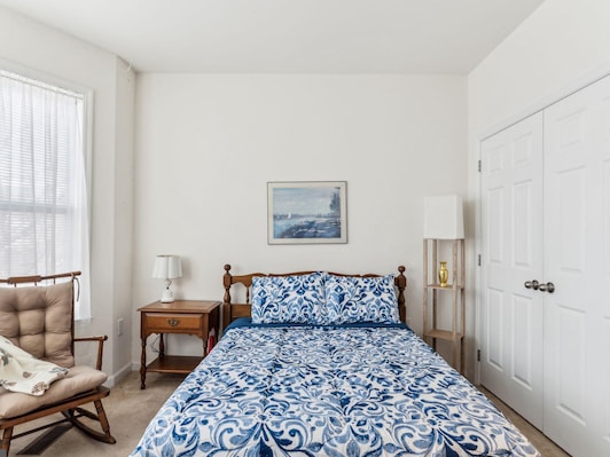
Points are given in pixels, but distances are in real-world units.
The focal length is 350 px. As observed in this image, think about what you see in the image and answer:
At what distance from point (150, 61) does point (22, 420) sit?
9.75 feet

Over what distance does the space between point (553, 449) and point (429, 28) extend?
10.0ft

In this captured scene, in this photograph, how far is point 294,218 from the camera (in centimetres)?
347

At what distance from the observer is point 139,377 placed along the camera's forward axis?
327 cm

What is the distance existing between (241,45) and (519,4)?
2.09 m

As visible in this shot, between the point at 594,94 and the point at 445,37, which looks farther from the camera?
the point at 445,37

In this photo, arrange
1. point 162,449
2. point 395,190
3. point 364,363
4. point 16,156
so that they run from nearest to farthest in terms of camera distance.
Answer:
point 162,449 → point 364,363 → point 16,156 → point 395,190

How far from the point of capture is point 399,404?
5.02 feet

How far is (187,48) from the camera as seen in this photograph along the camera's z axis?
119 inches

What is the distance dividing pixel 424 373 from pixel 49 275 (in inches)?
110

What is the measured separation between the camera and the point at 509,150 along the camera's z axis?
287 centimetres

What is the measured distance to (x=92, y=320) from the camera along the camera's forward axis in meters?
2.97

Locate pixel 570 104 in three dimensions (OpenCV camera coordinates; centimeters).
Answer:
(165, -77, 225)

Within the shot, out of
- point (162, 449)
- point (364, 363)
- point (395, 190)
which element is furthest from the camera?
point (395, 190)

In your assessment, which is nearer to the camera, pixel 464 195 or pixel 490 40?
pixel 490 40

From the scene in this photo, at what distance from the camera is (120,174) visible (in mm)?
3249

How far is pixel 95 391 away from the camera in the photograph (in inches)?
84.7

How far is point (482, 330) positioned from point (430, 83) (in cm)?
242

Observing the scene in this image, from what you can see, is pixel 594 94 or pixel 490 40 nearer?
pixel 594 94

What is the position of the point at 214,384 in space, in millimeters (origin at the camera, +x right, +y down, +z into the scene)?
(-452, 779, 1729)

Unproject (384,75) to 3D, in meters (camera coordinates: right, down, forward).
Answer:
(0.79, -1.53, 3.53)

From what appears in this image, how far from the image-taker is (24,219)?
2550 mm

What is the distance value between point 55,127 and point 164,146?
3.06 feet
